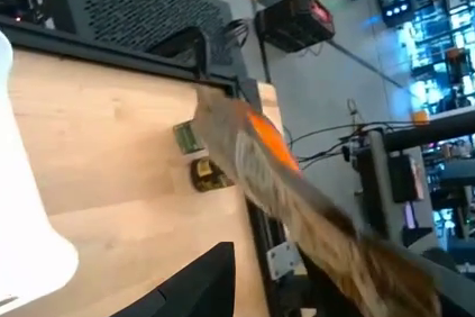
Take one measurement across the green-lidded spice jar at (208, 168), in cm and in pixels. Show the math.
Actual size ≈ 4.5 cm
Endpoints: (206, 158), (213, 189)
Apparent size = √((213 − 206)² + (189 − 158)²) = 32 px
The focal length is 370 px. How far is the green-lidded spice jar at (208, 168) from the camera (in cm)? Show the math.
Distance = focal length × actual size / apparent size = 370 × 4.5 / 32 = 52.0 cm
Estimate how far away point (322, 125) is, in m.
3.105
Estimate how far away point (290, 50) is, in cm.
276.5
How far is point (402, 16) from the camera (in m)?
4.624
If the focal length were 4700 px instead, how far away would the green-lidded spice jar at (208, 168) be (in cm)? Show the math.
Distance = focal length × actual size / apparent size = 4700 × 4.5 / 32 = 660.9 cm
